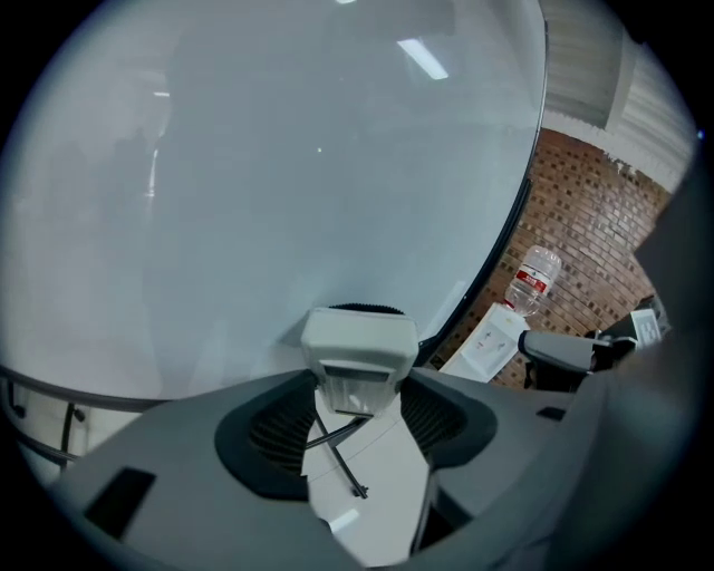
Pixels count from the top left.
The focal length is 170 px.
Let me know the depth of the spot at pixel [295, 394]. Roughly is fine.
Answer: 0.07 metres
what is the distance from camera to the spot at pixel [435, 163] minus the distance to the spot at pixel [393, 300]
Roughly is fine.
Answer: -0.06 metres
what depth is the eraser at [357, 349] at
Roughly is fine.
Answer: 0.07 metres
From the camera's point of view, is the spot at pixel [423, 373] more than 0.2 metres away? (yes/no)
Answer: no
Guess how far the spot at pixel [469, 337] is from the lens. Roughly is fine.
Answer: 1.13 metres
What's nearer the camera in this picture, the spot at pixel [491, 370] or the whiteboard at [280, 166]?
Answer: the whiteboard at [280, 166]
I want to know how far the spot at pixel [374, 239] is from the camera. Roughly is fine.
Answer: 0.10 metres
